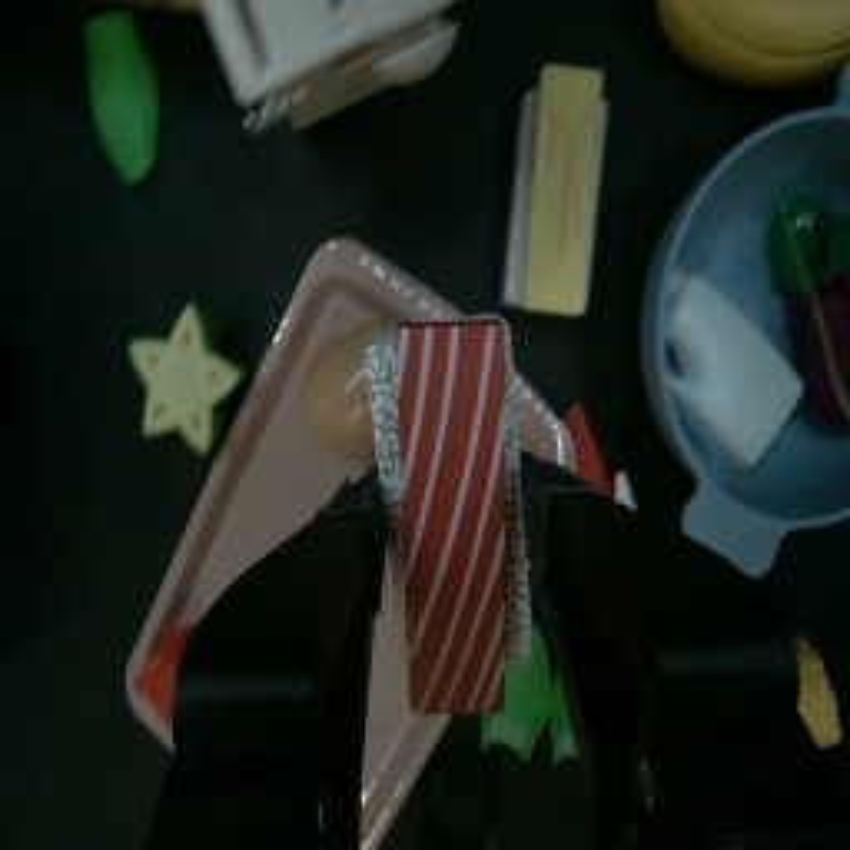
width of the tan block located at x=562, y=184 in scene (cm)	3.6
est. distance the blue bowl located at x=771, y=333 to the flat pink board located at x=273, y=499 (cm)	24.9
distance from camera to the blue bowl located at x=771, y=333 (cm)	24.1
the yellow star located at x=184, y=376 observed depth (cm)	23.9
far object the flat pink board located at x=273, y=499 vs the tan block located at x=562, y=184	flat pink board
